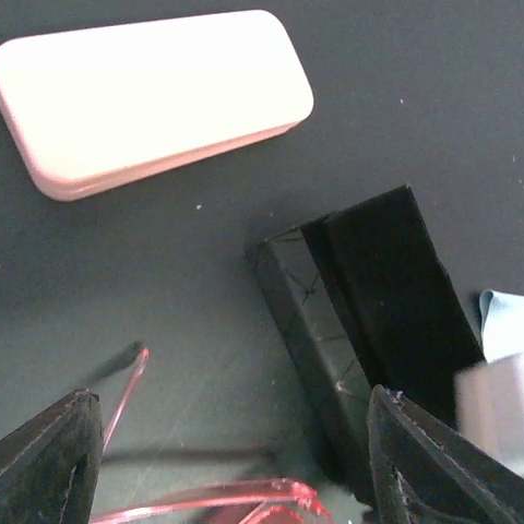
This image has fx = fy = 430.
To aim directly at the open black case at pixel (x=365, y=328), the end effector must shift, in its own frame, down.
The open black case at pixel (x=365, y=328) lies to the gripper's right.
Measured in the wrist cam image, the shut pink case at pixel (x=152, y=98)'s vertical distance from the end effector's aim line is 5 centimetres up.
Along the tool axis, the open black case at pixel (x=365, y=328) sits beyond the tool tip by 13 centimetres.
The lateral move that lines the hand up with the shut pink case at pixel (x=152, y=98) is 4 centimetres left.
